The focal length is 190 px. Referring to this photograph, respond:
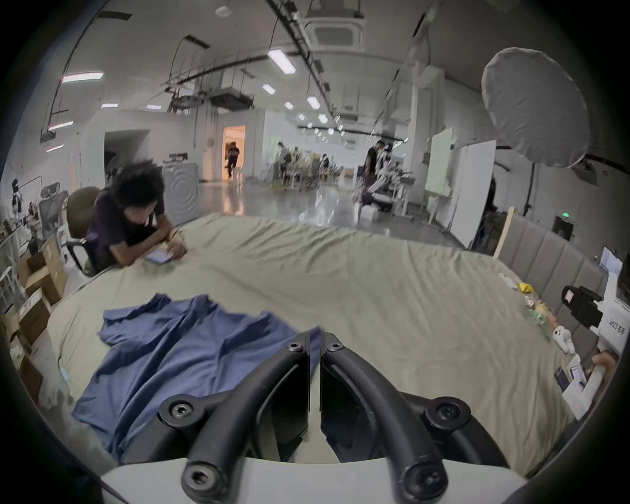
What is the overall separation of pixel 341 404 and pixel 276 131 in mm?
7822

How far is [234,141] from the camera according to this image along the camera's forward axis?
19.687 feet

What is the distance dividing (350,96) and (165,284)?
8249 millimetres

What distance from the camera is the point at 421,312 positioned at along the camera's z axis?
450 millimetres

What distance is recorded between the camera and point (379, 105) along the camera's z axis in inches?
218.33

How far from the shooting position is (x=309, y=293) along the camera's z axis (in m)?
0.49

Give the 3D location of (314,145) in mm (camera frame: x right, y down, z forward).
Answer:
(-34, -4219, 6556)

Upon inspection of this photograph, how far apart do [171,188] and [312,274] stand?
2268mm

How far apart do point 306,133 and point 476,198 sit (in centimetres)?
645.6

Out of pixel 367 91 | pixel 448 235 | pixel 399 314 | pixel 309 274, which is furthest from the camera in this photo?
pixel 367 91

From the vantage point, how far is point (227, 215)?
1.07 m

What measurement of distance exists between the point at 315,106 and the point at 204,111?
429.0 centimetres

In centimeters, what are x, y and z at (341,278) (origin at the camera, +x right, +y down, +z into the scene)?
(8.1, 8.0, 57.3)

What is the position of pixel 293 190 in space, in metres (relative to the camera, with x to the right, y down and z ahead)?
(-0.639, -1.799, 5.175)

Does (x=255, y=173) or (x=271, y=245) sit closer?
(x=271, y=245)

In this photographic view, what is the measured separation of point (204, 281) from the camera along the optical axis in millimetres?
477

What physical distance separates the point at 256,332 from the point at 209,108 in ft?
27.02

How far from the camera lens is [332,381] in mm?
74

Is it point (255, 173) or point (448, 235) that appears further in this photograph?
point (255, 173)

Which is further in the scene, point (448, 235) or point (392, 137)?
point (392, 137)

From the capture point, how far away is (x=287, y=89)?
17.085 ft

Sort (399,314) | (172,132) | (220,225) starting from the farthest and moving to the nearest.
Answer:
1. (172,132)
2. (220,225)
3. (399,314)

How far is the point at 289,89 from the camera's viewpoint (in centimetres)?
521.9
